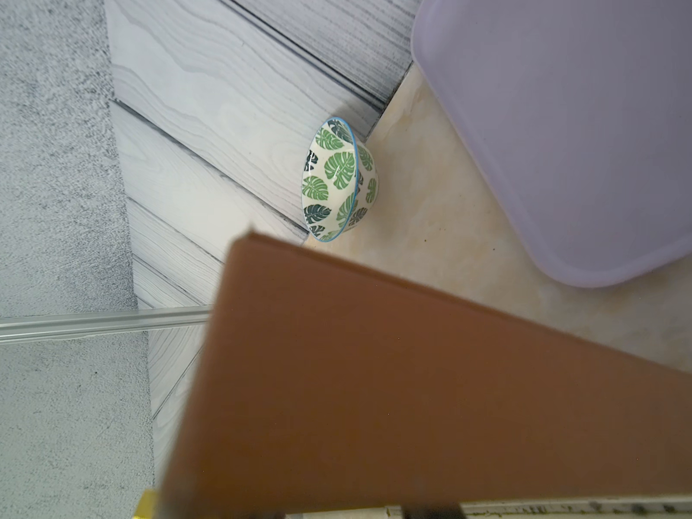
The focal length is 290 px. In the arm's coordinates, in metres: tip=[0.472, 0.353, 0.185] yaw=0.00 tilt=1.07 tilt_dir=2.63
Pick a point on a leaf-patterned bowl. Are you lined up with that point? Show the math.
Leaf-patterned bowl: pixel (341, 174)
Where the gripper would land, going straight down: (570, 361)
Gap right in the picture ~ -0.222 m
Gap up in the picture ~ 0.161 m
Picture right, in the arm's axes = (cos(yaw), sin(yaw)) = (cos(0.00), sin(0.00)) = (1.000, 0.000)
Picture up, in the arm's axes = (-sin(yaw), cos(yaw)) = (0.000, 1.000)
Move = gap right * picture right + gap up * picture up = -0.222 * (1.000, 0.000) + 0.161 * (0.000, 1.000) = (-0.222, 0.161) m
New position = tip + move = (0.472, 0.353) + (-0.222, 0.161) = (0.250, 0.514) m
Length of the move = sqrt((-0.222)**2 + 0.161**2) = 0.274 m
Lined up (within 0.02 m)? 0.274 >= 0.02, so no
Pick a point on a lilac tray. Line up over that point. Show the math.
Lilac tray: pixel (600, 100)
Where the gripper would land, going straight down: (570, 361)
Gap right in the picture ~ 0.013 m
Gap up in the picture ~ 0.147 m
Picture right, in the arm's axes = (cos(yaw), sin(yaw)) = (cos(0.00), sin(0.00)) = (1.000, 0.000)
Picture up, in the arm's axes = (-sin(yaw), cos(yaw)) = (0.000, 1.000)
Move = gap right * picture right + gap up * picture up = 0.013 * (1.000, 0.000) + 0.147 * (0.000, 1.000) = (0.013, 0.147) m
New position = tip + move = (0.472, 0.353) + (0.013, 0.147) = (0.485, 0.500) m
Length of the move = sqrt(0.013**2 + 0.147**2) = 0.148 m
Lined up to begin with (within 0.02 m)? 0.148 >= 0.02, so no
